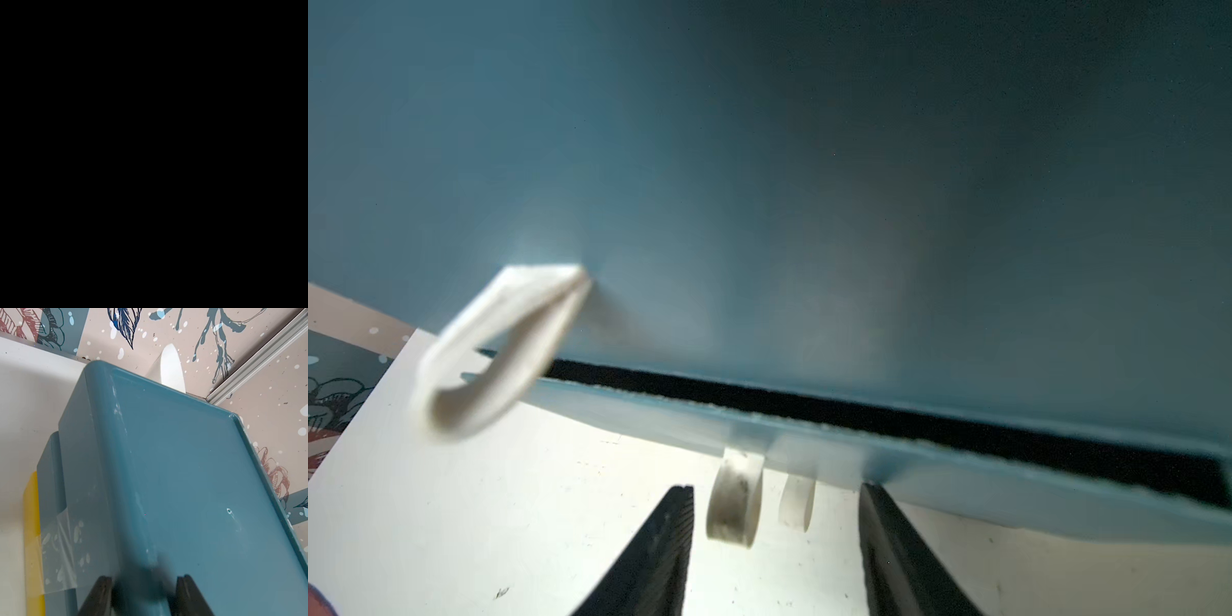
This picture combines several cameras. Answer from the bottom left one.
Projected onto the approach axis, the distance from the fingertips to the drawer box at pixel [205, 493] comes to 0.067 metres.
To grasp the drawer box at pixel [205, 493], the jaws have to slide right.
